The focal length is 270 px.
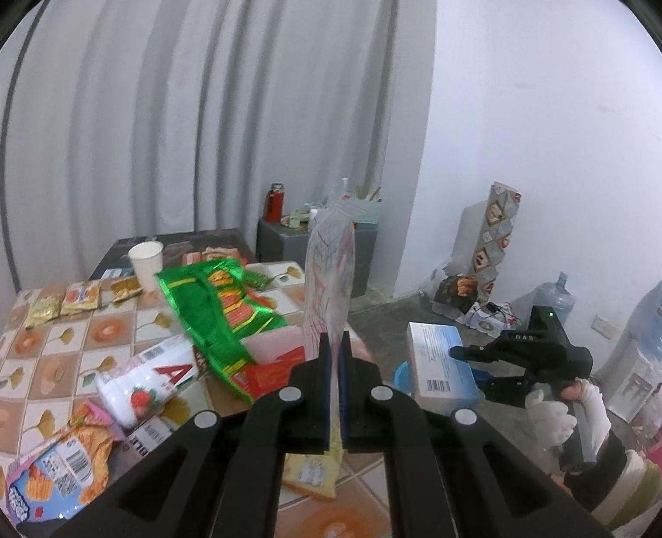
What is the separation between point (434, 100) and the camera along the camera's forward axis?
1.144 meters

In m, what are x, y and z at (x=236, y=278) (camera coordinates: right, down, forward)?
(-0.143, 0.014, 0.390)

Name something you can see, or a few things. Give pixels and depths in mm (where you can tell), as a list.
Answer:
- thin pale wrapper (329, 280)
- white strawberry bottle (151, 381): 216 mm
- light blue box (438, 362): 291 mm
- grey cabinet (284, 244): 1127 mm
- orange snack packet (54, 476)
- white paper cup (146, 264): 426 mm

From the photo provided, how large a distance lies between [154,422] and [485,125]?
80.40 inches

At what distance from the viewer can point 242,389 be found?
260mm

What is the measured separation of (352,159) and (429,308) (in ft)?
3.295

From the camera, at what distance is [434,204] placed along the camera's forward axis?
4.782 feet

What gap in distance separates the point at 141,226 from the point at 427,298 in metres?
1.650

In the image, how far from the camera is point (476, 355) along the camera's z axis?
27.6 cm

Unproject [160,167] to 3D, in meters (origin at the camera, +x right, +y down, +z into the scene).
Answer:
(-0.687, -0.417, 0.871)

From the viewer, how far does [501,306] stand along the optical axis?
1376 mm

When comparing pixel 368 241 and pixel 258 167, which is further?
pixel 368 241

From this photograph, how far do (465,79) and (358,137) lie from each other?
815 millimetres

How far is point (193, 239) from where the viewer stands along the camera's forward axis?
0.913 m

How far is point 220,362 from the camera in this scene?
10.83 inches

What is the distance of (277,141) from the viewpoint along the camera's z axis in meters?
1.195

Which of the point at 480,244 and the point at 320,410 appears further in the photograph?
the point at 480,244

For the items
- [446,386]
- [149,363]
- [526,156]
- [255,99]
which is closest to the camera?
[149,363]
